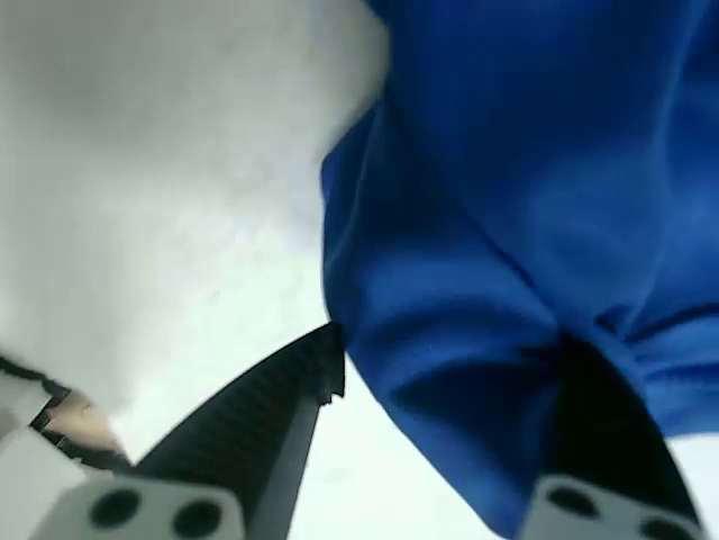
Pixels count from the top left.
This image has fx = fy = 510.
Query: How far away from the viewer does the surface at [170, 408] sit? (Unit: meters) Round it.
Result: About 0.20 m.
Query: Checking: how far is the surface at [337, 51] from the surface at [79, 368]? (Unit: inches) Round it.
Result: I get 6 in.
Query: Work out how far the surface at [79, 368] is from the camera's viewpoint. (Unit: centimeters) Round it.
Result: The surface at [79, 368] sits about 20 cm away.
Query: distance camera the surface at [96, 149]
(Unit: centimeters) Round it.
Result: 15 cm.
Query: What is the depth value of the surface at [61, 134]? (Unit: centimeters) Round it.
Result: The camera is 15 cm from the surface at [61, 134].
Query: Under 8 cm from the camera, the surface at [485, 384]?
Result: nope
